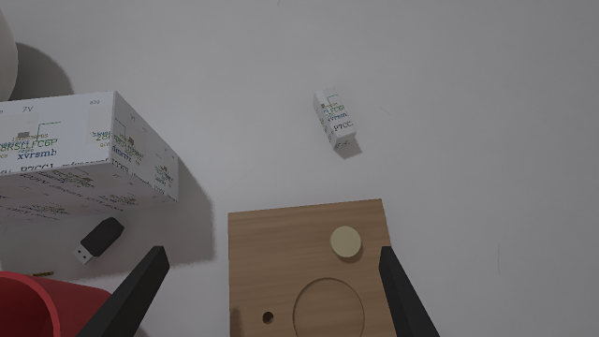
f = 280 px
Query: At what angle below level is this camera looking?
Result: 70°
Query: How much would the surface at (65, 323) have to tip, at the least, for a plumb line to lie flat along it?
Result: 9°
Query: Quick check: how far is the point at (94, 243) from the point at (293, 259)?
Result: 15.4 centimeters
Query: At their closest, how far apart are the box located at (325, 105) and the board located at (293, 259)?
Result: 5.2 centimeters
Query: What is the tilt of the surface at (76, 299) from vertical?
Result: 9°
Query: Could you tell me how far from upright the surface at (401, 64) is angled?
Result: 90°
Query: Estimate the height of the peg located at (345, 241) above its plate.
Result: 0.9 centimeters
